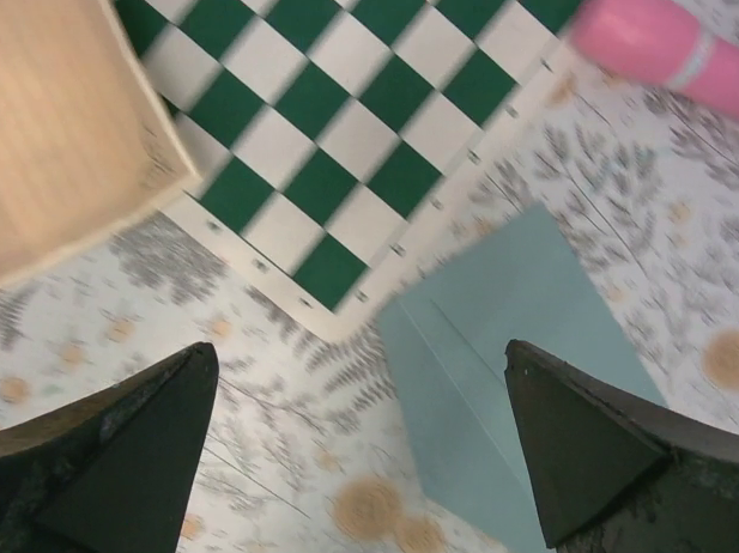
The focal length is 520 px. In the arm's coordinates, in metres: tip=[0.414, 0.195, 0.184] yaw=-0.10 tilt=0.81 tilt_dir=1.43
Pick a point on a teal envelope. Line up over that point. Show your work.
Teal envelope: pixel (512, 292)
Spot straight below the gripper: (350, 300)
Error right in the picture ≈ 0.104 m
Error up in the picture ≈ 0.003 m
Picture right, in the arm's axes = (cos(yaw), sin(yaw)) = (cos(-0.10), sin(-0.10)) = (0.995, -0.100)
Picture up, in the arm's axes = (-sin(yaw), cos(yaw)) = (0.100, 0.995)
Move = error right × picture right + error up × picture up = 0.104 × (0.995, -0.100) + 0.003 × (0.100, 0.995) = (0.104, -0.007) m
Target = tip + move = (0.414, 0.195) + (0.104, -0.007) = (0.518, 0.188) m
Distance to move = √(0.104² + (-0.007)²) = 0.104 m
Already lined up (within 0.02 m)? 0.104 ≥ 0.02, so no
